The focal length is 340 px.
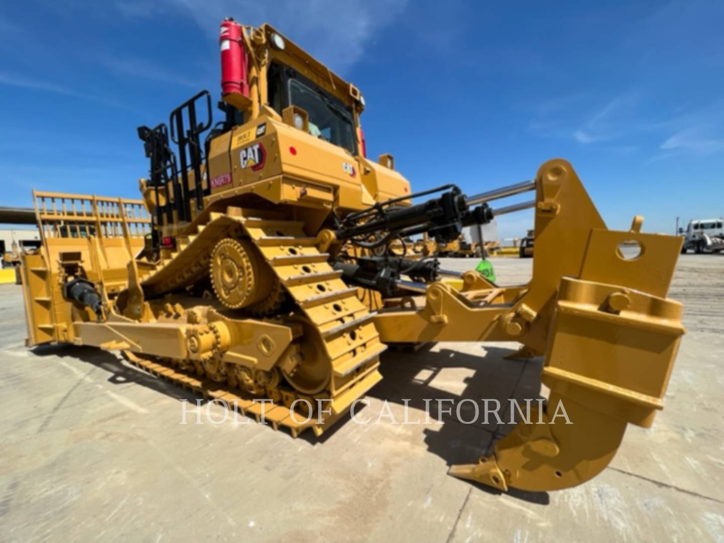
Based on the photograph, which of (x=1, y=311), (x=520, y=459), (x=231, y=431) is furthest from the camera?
(x=1, y=311)

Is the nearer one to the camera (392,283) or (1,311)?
(392,283)

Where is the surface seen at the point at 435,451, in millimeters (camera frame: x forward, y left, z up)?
(2488, -543, -1337)

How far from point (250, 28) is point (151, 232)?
3.94m

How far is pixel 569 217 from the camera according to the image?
1.98m

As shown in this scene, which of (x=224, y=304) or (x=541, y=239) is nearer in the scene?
(x=541, y=239)

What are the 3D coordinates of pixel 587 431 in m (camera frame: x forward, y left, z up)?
(1.76, -1.19, -0.84)

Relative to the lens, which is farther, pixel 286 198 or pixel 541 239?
pixel 286 198

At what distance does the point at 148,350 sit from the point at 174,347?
2.01 ft

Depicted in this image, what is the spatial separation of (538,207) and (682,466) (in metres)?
2.03

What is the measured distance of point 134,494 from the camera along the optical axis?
2.17m

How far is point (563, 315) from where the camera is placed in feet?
5.69

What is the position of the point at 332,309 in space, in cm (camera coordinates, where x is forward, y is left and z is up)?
(269, 24, -31)

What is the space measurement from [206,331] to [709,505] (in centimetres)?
363

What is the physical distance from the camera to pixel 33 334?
17.0 feet

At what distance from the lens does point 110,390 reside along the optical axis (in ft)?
12.6

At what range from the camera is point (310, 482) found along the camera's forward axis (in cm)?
222

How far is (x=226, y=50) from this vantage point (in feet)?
9.91

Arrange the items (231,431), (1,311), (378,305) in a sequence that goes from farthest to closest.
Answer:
(1,311) → (378,305) → (231,431)

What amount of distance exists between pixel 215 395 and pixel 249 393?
1.06ft

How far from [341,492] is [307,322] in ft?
4.07

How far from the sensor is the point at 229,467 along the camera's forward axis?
7.86ft

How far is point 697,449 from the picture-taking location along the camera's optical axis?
242 cm
